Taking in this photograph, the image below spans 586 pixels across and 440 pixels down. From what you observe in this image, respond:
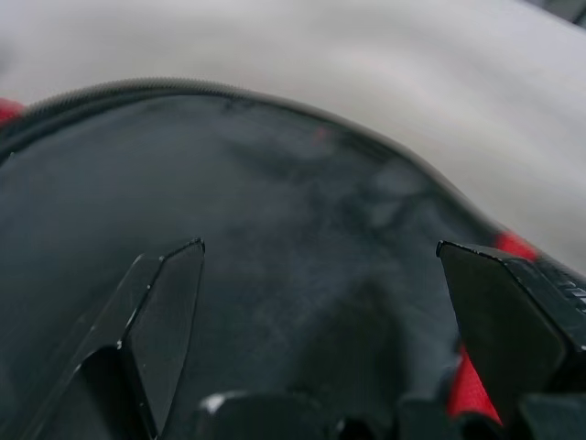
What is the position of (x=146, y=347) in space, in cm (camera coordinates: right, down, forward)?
(-2.6, 2.2, 6.3)

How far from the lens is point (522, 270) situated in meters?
0.07

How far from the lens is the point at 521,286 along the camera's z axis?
0.218 ft

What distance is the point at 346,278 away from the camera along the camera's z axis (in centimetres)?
12.1

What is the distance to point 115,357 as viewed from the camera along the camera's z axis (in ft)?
0.18

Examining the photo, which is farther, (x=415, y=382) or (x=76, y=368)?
(x=415, y=382)

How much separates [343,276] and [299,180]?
47mm

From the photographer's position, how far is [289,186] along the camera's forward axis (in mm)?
145

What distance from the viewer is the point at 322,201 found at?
0.471 feet

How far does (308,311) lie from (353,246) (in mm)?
33

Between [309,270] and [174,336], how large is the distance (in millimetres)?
55

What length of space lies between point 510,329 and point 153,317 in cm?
6.8

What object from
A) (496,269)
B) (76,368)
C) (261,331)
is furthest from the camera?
(261,331)

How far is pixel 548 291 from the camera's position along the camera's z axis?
0.07 meters

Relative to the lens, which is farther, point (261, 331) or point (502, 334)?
point (261, 331)

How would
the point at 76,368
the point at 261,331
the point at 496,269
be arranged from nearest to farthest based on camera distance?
1. the point at 76,368
2. the point at 496,269
3. the point at 261,331

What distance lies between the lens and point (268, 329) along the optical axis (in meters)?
0.10

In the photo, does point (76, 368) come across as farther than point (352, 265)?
No

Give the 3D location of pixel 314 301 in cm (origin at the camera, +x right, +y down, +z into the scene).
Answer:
(0.7, 2.5, 11.3)

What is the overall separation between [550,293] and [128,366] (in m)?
0.07

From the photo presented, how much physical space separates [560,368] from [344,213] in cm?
9.2

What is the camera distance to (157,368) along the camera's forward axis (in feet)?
0.22

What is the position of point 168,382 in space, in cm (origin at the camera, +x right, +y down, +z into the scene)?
(-2.5, 3.2, 7.2)
